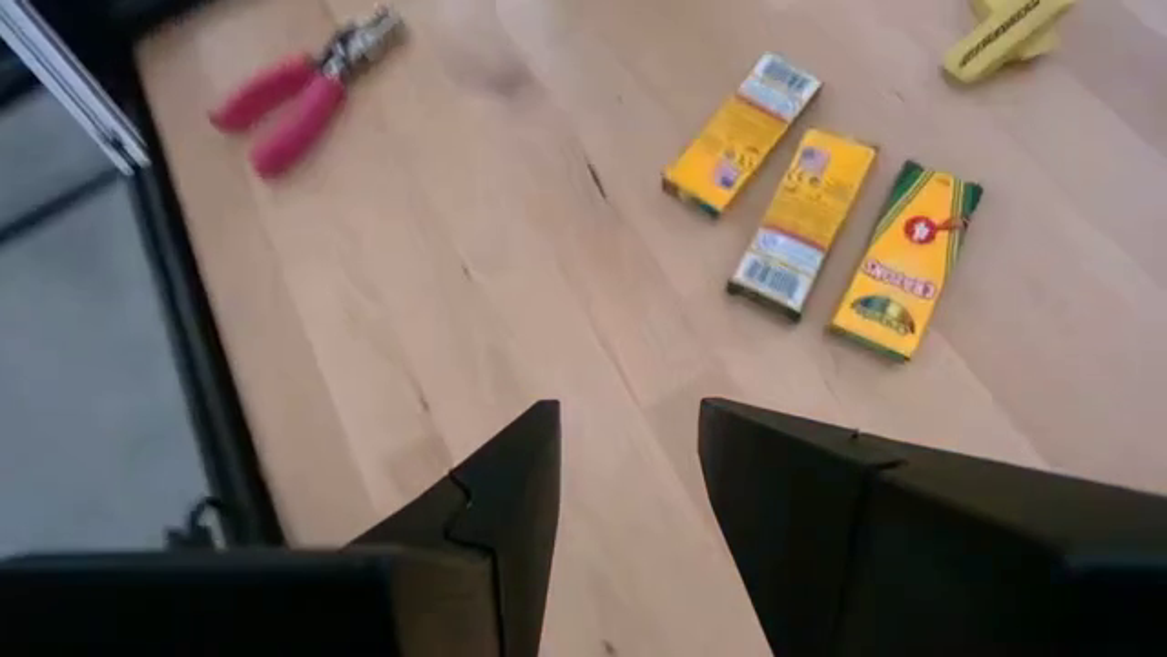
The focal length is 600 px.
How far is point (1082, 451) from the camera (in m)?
0.26
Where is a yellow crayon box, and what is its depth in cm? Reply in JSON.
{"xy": [914, 249], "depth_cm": 28.3}
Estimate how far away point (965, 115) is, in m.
0.31
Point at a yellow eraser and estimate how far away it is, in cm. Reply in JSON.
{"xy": [987, 48], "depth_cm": 30.7}
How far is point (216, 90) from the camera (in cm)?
40.5
